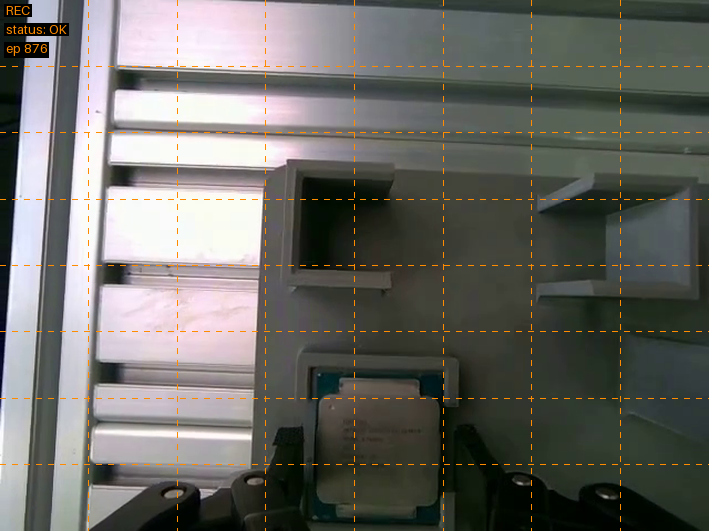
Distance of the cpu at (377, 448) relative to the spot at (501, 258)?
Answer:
8.5 centimeters
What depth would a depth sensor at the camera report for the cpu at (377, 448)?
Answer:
15.2 centimeters
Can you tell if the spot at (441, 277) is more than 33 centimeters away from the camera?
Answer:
no
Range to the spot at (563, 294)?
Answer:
15.0 centimeters
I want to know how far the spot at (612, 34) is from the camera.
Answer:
18.2 centimeters
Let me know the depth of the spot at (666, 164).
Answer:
18.0 centimeters
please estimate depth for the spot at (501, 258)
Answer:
17.1 centimeters
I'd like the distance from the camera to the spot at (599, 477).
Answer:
16.8 centimeters
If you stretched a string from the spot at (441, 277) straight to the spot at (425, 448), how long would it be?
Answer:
6.3 centimeters
